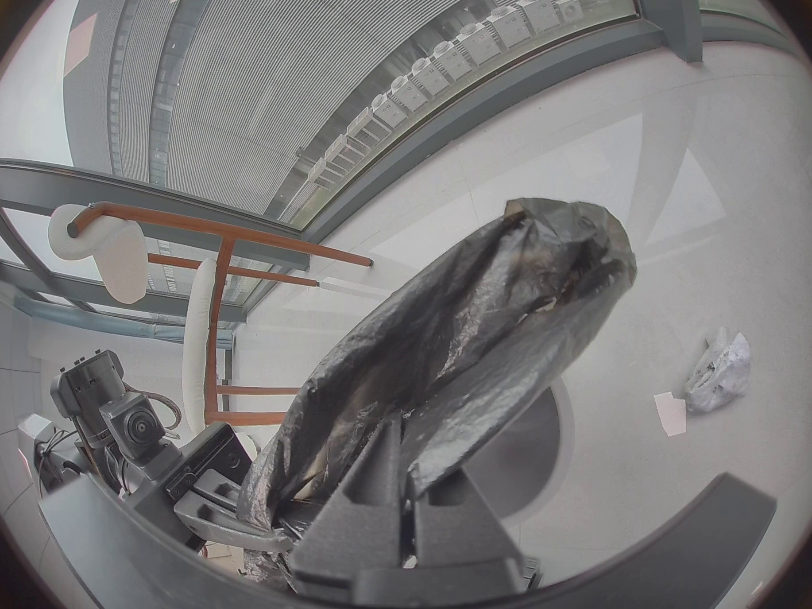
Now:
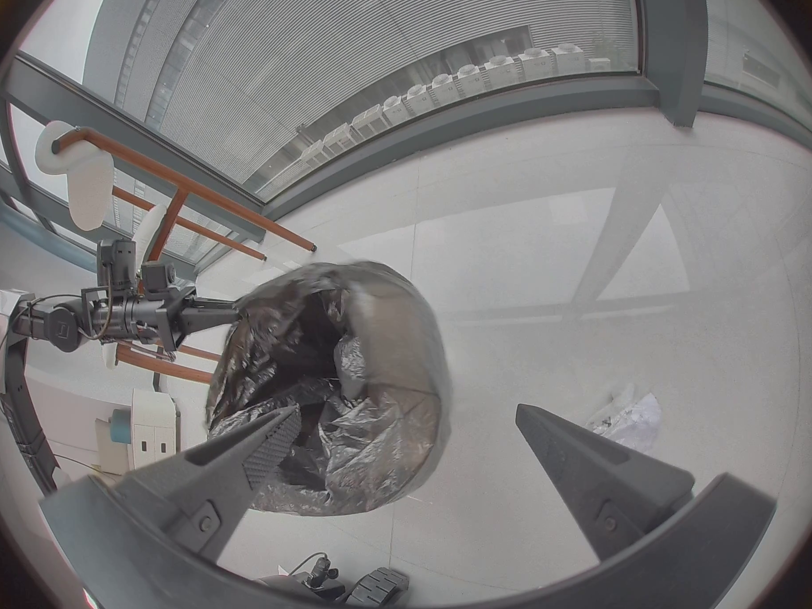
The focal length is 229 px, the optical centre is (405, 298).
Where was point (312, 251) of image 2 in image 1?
[370, 266]
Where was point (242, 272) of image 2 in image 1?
[295, 302]
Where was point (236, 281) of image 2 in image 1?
[291, 312]
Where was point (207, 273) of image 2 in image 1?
[257, 311]
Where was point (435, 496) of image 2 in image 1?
[560, 476]
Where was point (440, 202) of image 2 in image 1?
[495, 186]
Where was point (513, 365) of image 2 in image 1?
[615, 333]
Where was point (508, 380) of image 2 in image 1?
[613, 349]
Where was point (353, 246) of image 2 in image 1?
[415, 251]
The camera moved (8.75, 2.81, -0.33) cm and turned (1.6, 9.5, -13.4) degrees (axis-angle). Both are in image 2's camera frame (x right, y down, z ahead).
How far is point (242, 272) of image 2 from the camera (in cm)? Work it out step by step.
Same point in image 1: (295, 302)
Lens distortion: too large to triangulate
Estimated depth ~ 93.2 cm
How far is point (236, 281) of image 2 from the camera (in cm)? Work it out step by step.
Same point in image 1: (291, 312)
Lens distortion: too large to triangulate
Estimated depth ~ 95.2 cm
